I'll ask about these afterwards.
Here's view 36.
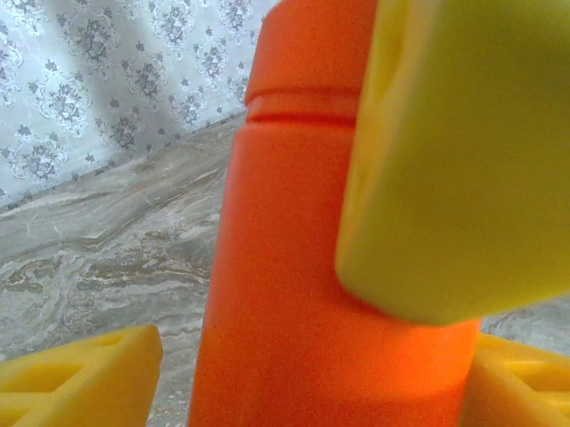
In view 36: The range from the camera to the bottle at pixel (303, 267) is 2.0 inches.
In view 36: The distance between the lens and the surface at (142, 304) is 13.2 inches.
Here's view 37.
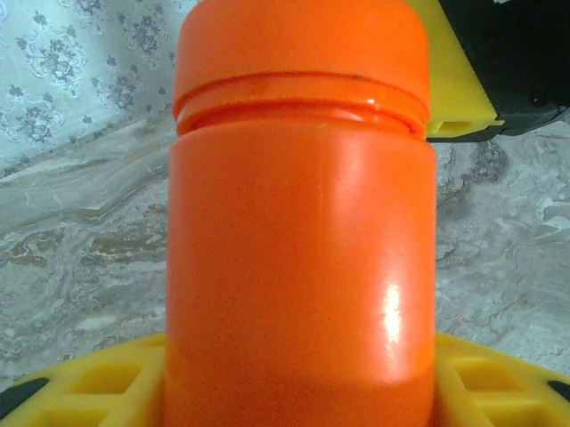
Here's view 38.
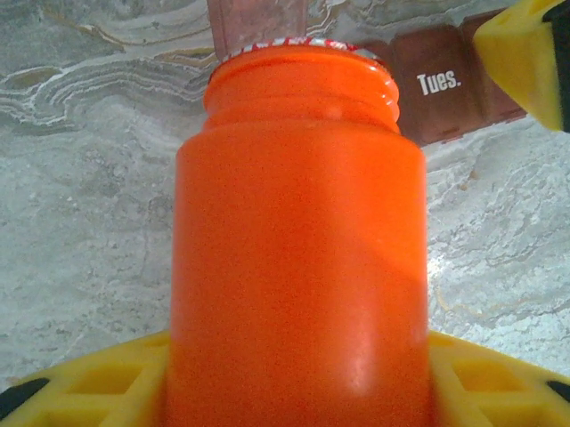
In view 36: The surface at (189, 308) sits 13.1 inches from the camera.
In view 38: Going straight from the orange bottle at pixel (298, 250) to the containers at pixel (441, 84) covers 3.8 inches.
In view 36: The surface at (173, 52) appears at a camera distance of 20.6 inches.
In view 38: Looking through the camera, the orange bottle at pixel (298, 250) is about 2.2 inches away.
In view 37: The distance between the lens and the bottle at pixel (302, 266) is 2.1 inches.
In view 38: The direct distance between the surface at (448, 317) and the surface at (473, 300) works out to 0.6 inches.
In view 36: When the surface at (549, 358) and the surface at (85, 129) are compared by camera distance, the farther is the surface at (85, 129).
